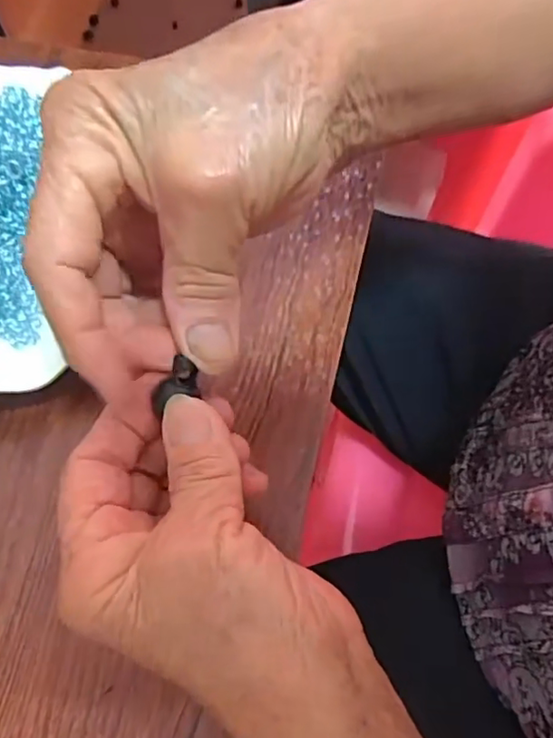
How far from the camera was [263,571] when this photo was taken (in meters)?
0.143

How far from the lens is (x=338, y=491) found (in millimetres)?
486

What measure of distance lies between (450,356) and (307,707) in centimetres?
32.4

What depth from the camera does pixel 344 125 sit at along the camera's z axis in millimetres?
206

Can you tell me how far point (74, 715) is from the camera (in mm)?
205

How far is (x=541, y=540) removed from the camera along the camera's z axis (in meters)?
0.276

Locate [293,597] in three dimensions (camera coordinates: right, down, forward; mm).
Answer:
(5, 60, 141)

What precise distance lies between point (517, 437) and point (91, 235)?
0.823 feet

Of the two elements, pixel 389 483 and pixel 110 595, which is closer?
pixel 110 595

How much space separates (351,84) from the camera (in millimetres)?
198

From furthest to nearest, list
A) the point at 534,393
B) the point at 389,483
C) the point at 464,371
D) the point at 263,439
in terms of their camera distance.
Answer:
the point at 389,483 > the point at 464,371 > the point at 534,393 > the point at 263,439

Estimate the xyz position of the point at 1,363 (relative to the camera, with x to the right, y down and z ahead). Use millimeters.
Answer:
(-126, 0, 264)

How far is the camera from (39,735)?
200 mm

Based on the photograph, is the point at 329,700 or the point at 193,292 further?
the point at 193,292

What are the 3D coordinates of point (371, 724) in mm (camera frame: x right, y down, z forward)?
(26, 96, 140)

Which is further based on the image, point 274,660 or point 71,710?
point 71,710

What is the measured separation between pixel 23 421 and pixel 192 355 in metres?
0.128

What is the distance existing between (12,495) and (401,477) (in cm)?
32.7

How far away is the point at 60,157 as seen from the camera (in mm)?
168

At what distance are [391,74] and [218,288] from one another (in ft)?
0.305

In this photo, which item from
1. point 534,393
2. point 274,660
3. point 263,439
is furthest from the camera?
point 534,393

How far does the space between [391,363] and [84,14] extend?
1.131 metres

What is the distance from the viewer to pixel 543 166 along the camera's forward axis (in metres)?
0.418
